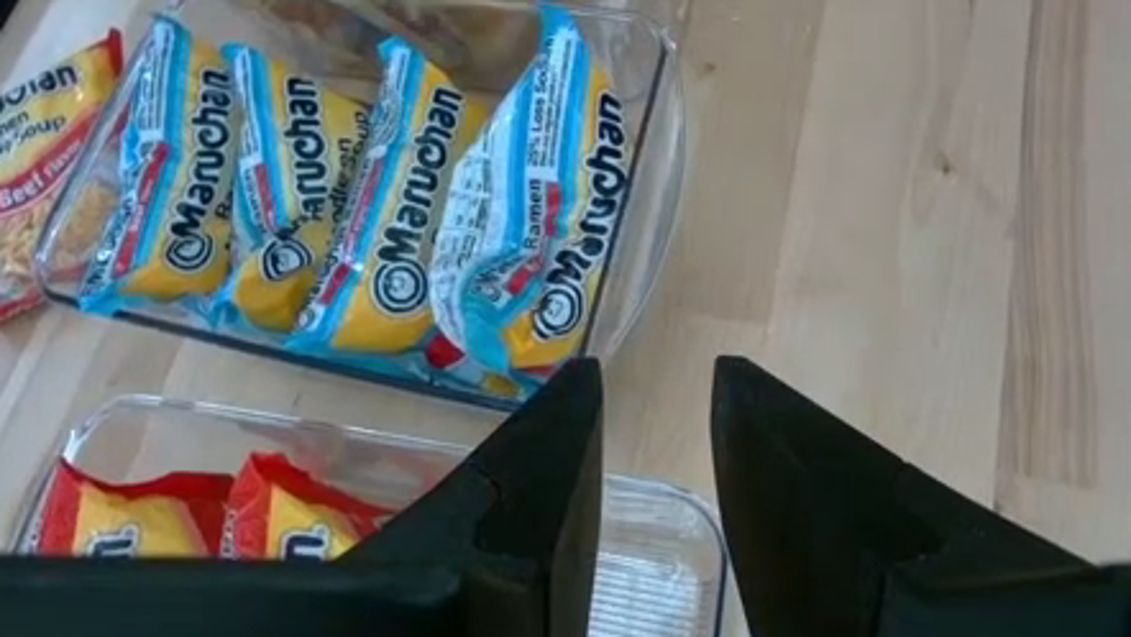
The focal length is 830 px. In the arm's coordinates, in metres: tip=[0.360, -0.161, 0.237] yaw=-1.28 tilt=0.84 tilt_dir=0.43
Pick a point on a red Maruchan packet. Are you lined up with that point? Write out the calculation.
Red Maruchan packet: pixel (149, 518)
Going straight down, the gripper lands at: (701, 576)
Offset right in the picture ≈ -0.188 m
Offset up in the picture ≈ 0.013 m
Picture right, in the arm's axes = (cos(yaw), sin(yaw)) = (cos(-1.28), sin(-1.28)) = (0.287, -0.958)
Picture up, in the arm's axes = (-sin(yaw), cos(yaw)) = (0.958, 0.287)
Move = offset right × picture right + offset up × picture up = -0.188 × (0.287, -0.958) + 0.013 × (0.958, 0.287) = (-0.042, 0.184) m
Goal = tip + move = (0.360, -0.161) + (-0.042, 0.184) = (0.318, 0.023) m
Length of the move = √((-0.042)² + 0.184²) = 0.189 m
Lined up (within 0.02 m)? 0.189 ≥ 0.02, so no
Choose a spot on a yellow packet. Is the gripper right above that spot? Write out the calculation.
Yellow packet: pixel (367, 313)
Going straight down, the gripper lands at: (701, 576)
Offset right in the picture ≈ -0.113 m
Offset up in the picture ≈ 0.083 m
Picture right, in the arm's axes = (cos(yaw), sin(yaw)) = (cos(-1.28), sin(-1.28)) = (0.287, -0.958)
Picture up, in the arm's axes = (-sin(yaw), cos(yaw)) = (0.958, 0.287)
Move = offset right × picture right + offset up × picture up = -0.113 × (0.287, -0.958) + 0.083 × (0.958, 0.287) = (0.047, 0.132) m
Goal = tip + move = (0.360, -0.161) + (0.047, 0.132) = (0.407, -0.029) m
Length of the move = √(0.047² + 0.132²) = 0.140 m
Lined up (within 0.02 m)? 0.140 ≥ 0.02, so no
